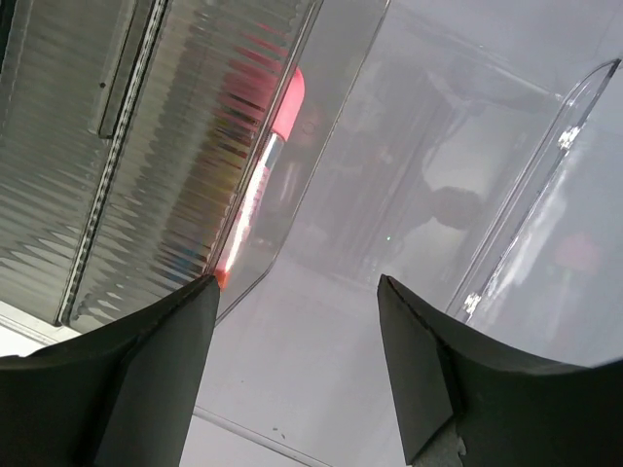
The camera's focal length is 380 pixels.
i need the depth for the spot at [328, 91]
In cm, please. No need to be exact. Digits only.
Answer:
33
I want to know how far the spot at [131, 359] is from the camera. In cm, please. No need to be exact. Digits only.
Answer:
8
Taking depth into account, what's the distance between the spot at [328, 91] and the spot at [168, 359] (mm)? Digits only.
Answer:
280
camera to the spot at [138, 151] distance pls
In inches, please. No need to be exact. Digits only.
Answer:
5
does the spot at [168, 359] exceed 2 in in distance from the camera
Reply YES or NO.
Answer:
YES
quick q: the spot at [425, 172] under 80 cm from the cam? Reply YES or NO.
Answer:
YES
